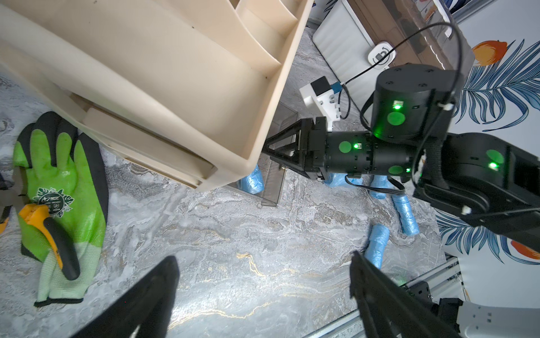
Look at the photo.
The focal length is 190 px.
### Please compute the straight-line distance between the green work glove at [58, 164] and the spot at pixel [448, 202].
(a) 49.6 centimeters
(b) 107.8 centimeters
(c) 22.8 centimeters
(a) 49.6 centimeters

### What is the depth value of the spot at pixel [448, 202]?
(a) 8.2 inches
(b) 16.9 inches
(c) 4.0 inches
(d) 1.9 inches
(a) 8.2 inches

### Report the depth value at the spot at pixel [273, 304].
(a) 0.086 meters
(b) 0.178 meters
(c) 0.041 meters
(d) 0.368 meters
(d) 0.368 meters

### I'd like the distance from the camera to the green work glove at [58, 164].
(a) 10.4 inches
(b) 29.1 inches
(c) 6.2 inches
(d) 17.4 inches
(a) 10.4 inches

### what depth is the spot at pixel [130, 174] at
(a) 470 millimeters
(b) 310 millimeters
(b) 310 millimeters

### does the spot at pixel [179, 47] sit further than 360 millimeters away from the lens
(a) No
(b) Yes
(a) No

